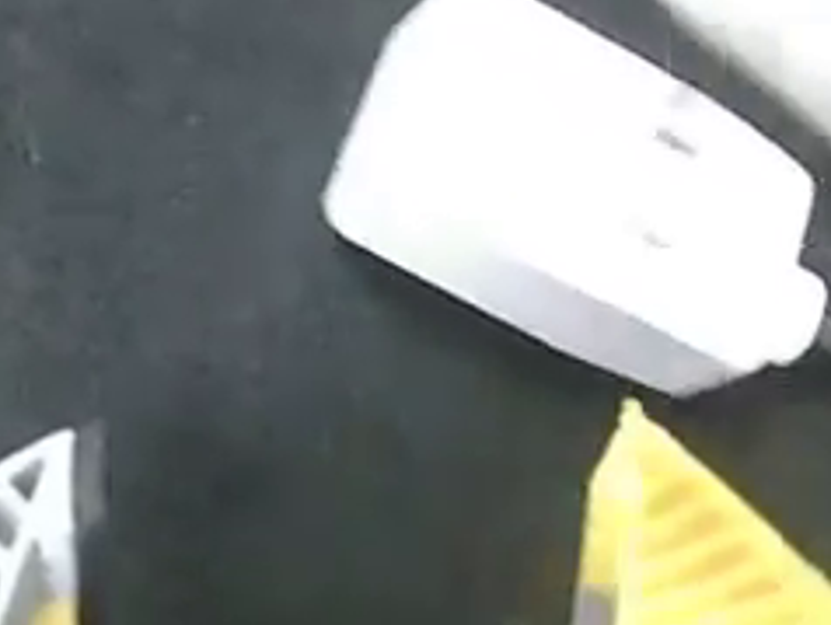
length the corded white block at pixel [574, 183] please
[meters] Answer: approximately 0.058 m
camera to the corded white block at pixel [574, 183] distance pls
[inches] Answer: approximately 6.7 in
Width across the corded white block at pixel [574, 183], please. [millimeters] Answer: approximately 33 mm
